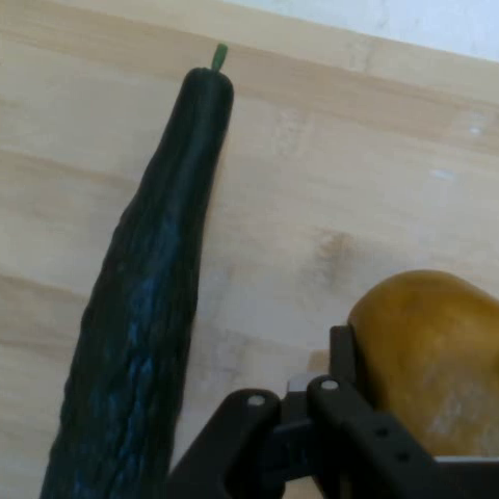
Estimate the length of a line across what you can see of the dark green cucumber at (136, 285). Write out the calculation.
True span ~ 3.2 cm
Edge pixels: (97, 277), (197, 299)
Span in the image = sqrt((197 - 97)**2 + (299 - 277)**2) = 102 px
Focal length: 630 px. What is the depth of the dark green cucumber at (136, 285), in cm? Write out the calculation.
Depth = focal length * true span / span in the image = 630 * 3.2 / 102 = 19.8 cm
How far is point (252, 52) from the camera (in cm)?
26.7
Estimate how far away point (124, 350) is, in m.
0.186
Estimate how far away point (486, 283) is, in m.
0.234
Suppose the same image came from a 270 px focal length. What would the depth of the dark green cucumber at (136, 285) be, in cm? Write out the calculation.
Depth = focal length * true span / span in the image = 270 * 3.2 / 102 = 8.5 cm
